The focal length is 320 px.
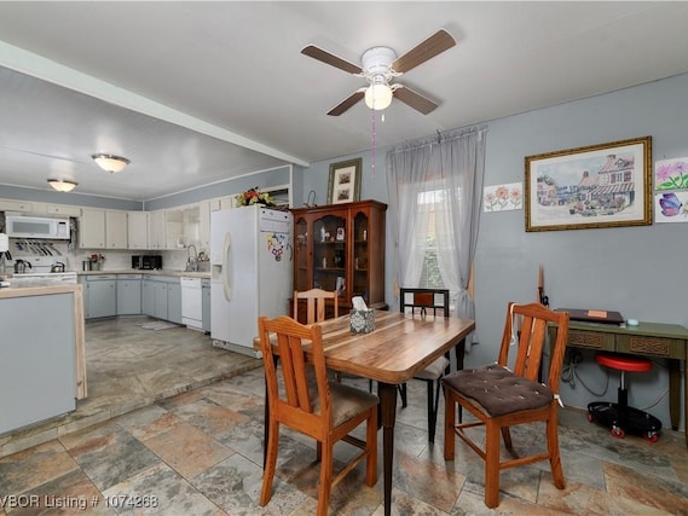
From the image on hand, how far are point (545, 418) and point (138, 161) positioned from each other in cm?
499

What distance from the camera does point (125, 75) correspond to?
2269mm

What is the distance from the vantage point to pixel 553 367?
65.7 inches

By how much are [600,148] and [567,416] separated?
2136 millimetres

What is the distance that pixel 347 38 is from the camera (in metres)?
1.84

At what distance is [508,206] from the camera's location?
2.83 metres

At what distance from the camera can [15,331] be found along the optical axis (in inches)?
85.6

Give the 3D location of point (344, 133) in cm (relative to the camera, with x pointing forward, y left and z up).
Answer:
(325, -1, 128)

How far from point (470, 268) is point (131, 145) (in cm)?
391

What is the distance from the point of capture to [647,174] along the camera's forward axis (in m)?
2.24

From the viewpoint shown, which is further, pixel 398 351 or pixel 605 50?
pixel 605 50

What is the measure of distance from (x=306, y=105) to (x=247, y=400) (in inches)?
102

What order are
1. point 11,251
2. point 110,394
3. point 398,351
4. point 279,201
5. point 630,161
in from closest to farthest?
point 398,351 → point 630,161 → point 110,394 → point 279,201 → point 11,251

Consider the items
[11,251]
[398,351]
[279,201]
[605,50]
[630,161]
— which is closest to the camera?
[398,351]

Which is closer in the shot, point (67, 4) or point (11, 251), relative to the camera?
point (67, 4)

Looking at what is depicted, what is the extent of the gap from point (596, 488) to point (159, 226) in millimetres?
7143

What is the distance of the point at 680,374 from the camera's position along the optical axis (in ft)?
6.91

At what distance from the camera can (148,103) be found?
2.61 meters

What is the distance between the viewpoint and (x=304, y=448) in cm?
208

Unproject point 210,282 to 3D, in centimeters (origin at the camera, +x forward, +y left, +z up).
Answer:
(432, 177, -33)

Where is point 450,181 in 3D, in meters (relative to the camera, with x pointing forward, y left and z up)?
(3.09, -1.06, 0.75)

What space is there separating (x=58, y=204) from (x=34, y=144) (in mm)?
2764

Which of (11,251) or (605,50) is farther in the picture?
(11,251)
